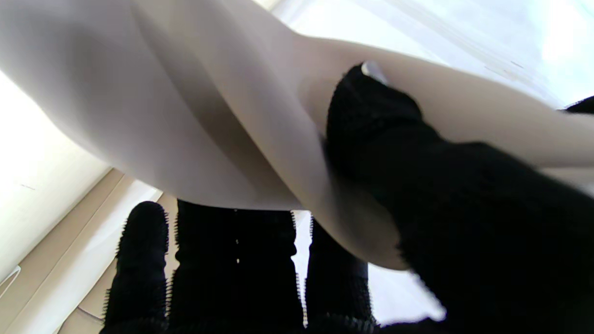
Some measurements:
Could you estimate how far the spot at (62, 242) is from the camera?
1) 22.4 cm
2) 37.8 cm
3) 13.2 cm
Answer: 2
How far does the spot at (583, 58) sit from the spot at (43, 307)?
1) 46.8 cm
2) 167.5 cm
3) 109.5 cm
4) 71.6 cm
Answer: 3
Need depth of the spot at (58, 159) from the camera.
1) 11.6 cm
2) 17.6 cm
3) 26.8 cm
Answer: 3
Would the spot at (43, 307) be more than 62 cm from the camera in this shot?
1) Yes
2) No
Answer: 2
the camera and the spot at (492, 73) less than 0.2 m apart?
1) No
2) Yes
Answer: 1
